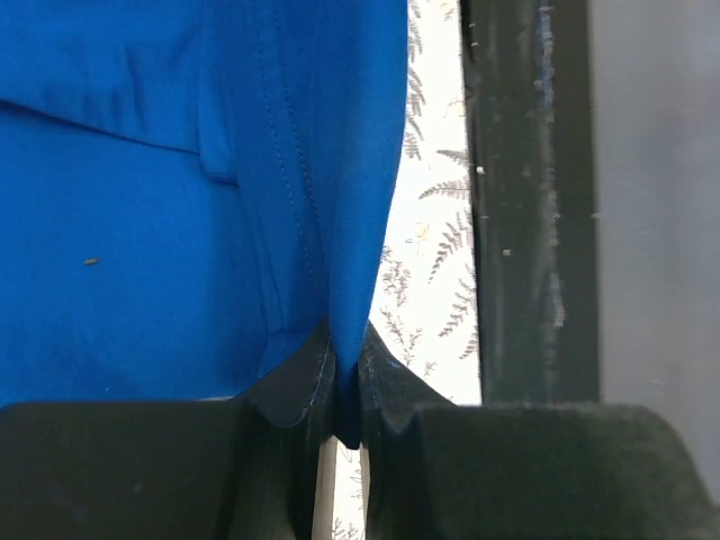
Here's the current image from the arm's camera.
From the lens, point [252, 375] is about 162 millimetres away.
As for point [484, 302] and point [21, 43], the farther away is point [484, 302].
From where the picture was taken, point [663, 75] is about 372 millimetres away.
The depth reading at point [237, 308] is 160 millimetres.
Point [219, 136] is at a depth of 153 millimetres.
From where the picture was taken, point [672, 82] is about 381 millimetres away.
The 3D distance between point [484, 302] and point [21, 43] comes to 228 millimetres.
